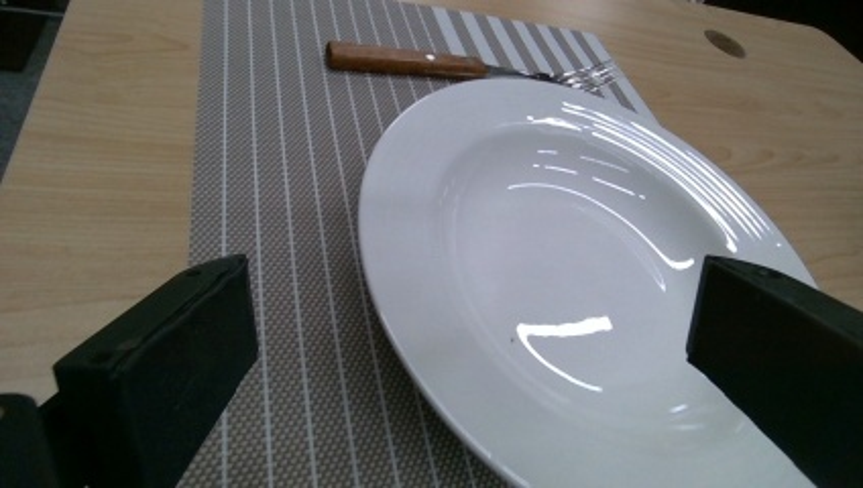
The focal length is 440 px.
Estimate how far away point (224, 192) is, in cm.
18.6
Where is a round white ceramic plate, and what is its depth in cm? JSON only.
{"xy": [546, 212], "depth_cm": 22.0}
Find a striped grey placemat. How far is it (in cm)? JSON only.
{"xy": [330, 423], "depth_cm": 14.7}
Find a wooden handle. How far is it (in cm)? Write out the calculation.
Position in the image: (351, 55)
Edges: (325, 53), (485, 72)
Span in pixels = sqrt((485 - 325)**2 + (72 - 53)**2) = 161 px
True span ~ 9.9 cm
Depth = focal length * true span / span in pixels = 440 * 9.9 / 161 = 27.1 cm
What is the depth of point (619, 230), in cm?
22.7
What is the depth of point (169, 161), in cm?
18.7
